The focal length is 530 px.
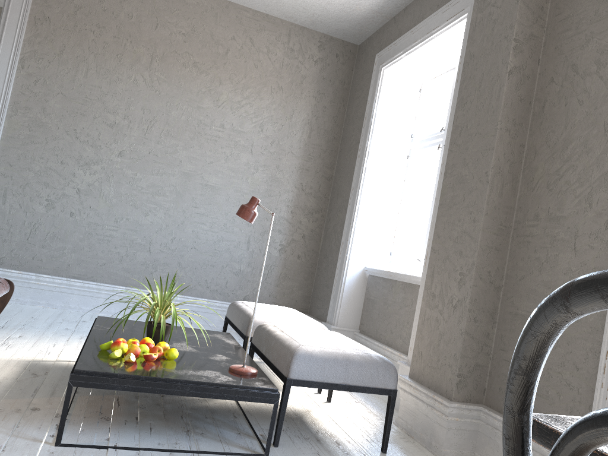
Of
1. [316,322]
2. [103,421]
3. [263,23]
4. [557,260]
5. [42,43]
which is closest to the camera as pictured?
[103,421]

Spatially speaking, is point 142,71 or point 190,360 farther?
point 142,71

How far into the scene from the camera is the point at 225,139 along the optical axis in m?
5.35

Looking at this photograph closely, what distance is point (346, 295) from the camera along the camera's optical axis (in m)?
4.87

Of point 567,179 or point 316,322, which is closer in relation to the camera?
point 567,179

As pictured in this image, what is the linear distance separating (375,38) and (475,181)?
3.01 m

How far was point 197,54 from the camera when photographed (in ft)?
17.2

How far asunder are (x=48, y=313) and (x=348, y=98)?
3640mm

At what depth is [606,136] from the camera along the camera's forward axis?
2.37 m

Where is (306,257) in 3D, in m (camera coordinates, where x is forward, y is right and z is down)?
(5.64, -0.22, 0.32)

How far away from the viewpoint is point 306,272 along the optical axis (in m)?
5.64

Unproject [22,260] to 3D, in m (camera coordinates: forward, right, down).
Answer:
(4.74, -2.74, 0.29)

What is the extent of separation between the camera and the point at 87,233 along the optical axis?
4.92m

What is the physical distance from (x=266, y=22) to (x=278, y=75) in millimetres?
560

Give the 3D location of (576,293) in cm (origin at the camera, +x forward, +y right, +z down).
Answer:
(33, 16, 4)

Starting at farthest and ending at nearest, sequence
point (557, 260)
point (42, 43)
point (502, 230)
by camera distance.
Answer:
point (42, 43) > point (502, 230) > point (557, 260)

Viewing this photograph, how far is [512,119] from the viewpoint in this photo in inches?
112

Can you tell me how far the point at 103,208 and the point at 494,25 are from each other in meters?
3.76

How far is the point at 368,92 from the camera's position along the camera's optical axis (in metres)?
5.28

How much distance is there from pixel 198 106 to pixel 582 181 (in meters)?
3.87

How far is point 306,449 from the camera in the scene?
2.46 metres

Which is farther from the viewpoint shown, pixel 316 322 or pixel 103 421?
pixel 316 322

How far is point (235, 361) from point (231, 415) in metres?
0.30
